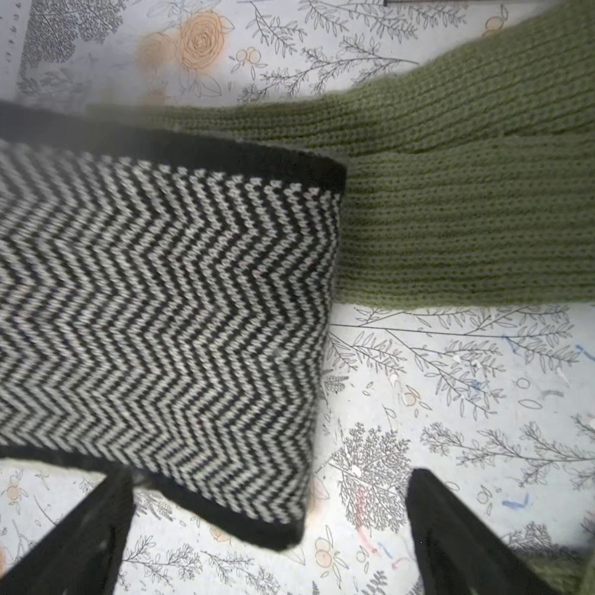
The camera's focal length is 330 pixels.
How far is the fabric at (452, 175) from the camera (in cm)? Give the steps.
Actual size ≈ 14.2 cm
Edges: (447, 53), (459, 304)
Size in the image = √((459 - 447)² + (304 - 53)²) = 251 px
Distance from the camera = focal length · actual size / size in the image = 330 · 14.2 / 251 = 18.7 cm
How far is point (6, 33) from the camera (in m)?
0.31
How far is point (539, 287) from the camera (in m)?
0.18
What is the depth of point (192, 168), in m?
0.17
